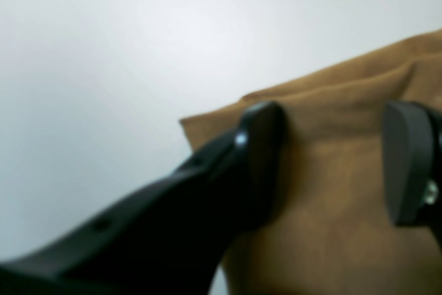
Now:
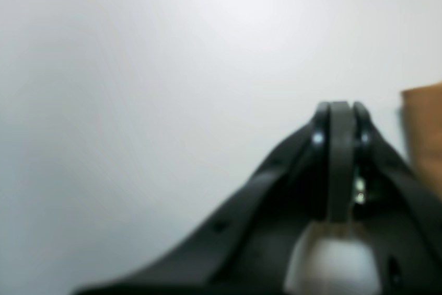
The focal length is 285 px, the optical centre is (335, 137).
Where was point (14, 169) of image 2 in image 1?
out of view
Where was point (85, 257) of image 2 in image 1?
out of view
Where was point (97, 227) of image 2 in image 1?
out of view
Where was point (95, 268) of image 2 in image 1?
out of view
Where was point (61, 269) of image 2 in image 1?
out of view
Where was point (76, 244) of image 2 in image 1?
out of view
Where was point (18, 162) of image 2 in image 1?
out of view
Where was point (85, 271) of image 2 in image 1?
out of view
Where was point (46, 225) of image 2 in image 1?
out of view
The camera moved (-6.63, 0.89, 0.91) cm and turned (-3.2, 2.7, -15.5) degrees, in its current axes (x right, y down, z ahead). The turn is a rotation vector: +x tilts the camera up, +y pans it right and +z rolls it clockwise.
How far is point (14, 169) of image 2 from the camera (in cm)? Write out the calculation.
Match in image 1: out of view, so can't triangulate
Depth ≈ 10.4 cm
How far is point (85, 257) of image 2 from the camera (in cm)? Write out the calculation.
Match in image 1: out of view, so can't triangulate
Depth ≈ 10.8 cm
